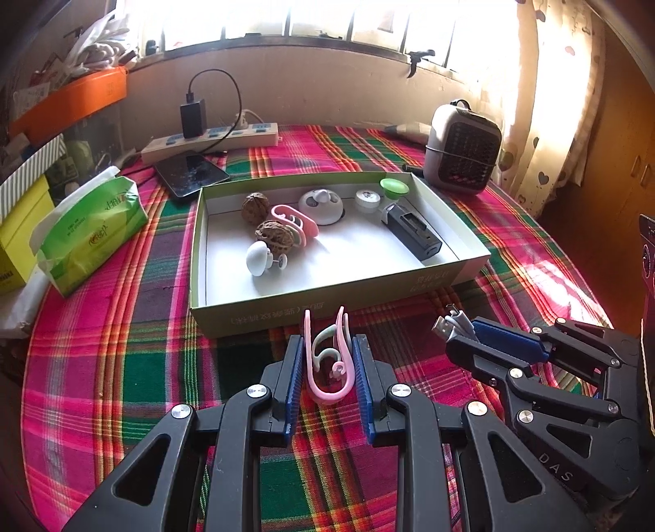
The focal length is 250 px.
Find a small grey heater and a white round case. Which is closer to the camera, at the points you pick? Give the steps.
Small grey heater: at (463, 147), depth ≈ 28.2 cm
White round case: at (368, 200), depth ≈ 24.7 cm
Comparison: 24.7 < 28.2
Answer: white round case
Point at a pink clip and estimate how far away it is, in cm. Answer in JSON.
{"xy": [328, 389], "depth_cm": 11.3}
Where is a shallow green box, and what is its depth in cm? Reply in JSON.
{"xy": [326, 311], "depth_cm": 16.7}
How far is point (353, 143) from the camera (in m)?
0.427
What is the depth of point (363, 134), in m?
0.483
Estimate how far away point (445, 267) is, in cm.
17.6
